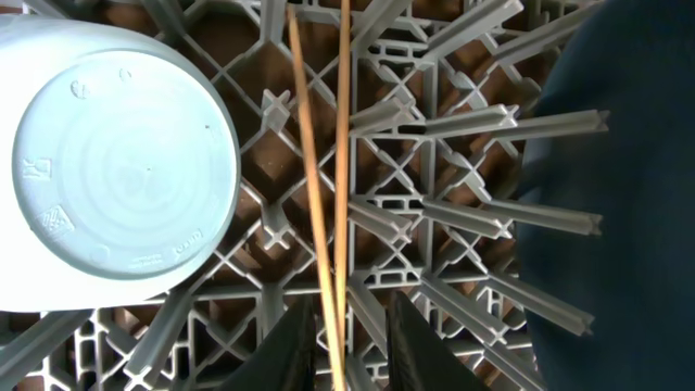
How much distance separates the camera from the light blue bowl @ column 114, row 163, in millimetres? 115
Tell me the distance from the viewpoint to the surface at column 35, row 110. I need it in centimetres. 9.7
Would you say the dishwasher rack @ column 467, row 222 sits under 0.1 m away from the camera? nope
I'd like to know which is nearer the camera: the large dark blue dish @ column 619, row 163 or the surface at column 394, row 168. large dark blue dish @ column 619, row 163
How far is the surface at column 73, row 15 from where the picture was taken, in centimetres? 18.3
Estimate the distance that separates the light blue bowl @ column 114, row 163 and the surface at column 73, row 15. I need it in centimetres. 12.7
